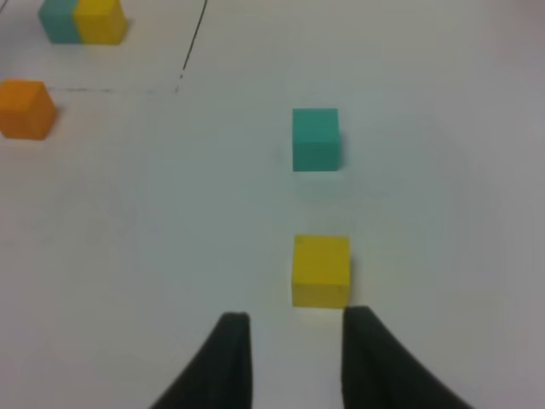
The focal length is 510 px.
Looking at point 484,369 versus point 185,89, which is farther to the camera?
point 185,89

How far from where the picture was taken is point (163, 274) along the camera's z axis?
1.240 feet

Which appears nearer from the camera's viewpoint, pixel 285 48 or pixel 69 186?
pixel 69 186

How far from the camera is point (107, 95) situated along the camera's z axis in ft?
1.658

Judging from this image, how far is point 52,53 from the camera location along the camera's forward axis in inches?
21.63

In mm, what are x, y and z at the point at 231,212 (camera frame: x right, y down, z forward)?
(-32, 4, 411)

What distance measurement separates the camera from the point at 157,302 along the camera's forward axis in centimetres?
36.4

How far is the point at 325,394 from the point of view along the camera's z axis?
320 mm

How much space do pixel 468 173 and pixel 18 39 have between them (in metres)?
0.488

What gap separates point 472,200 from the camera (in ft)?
1.343

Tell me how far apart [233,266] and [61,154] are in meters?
0.198

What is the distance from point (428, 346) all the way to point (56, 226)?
0.957 feet

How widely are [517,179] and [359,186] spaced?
0.417 feet

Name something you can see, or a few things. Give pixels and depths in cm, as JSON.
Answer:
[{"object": "yellow cube", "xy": [320, 271], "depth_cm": 34.2}]

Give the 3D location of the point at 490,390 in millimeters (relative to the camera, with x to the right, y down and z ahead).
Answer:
(135, 112, 318)

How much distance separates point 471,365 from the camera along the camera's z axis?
32.8 cm

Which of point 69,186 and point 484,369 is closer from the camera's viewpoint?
point 484,369

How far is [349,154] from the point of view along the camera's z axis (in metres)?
0.445
